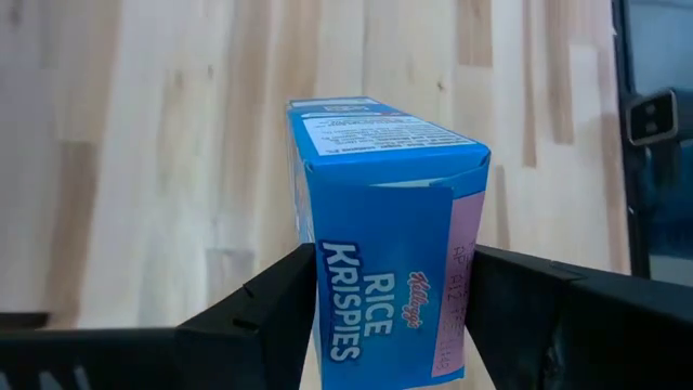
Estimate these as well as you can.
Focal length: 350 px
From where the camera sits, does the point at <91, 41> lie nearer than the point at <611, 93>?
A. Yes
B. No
A
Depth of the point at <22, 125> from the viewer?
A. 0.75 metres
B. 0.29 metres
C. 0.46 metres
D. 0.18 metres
B
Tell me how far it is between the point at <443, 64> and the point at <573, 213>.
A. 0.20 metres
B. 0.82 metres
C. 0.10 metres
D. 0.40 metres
A
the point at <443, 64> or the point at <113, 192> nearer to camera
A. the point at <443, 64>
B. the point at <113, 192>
B
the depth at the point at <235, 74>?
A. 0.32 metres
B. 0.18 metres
A
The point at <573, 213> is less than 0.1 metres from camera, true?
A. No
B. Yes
A
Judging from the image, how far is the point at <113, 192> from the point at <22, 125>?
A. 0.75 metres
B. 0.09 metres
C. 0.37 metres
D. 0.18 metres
B
